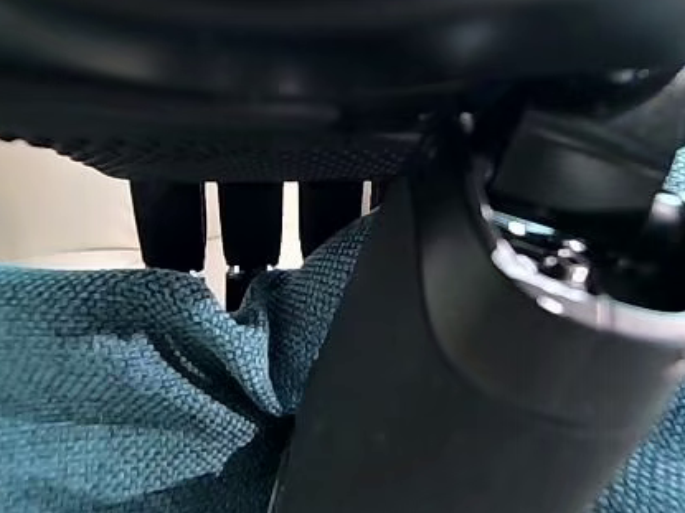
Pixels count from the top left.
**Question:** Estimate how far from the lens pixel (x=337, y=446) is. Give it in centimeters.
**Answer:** Depth: 7.4 cm.

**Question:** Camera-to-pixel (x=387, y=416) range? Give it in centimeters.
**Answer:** 6.9 cm or so.

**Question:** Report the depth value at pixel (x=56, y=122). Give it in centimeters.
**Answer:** Pixel (x=56, y=122) sits about 5.9 cm away.

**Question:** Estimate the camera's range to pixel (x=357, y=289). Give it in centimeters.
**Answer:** Around 7.2 cm.

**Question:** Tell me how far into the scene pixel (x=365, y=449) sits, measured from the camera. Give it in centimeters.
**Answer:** It's 7.2 cm away.

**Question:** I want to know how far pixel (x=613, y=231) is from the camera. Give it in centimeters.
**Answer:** 6.7 cm or so.

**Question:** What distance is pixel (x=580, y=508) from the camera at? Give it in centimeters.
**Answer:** Roughly 7.1 cm from the viewpoint.

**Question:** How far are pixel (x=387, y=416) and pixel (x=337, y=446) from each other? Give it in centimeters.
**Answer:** It's about 1.0 cm.

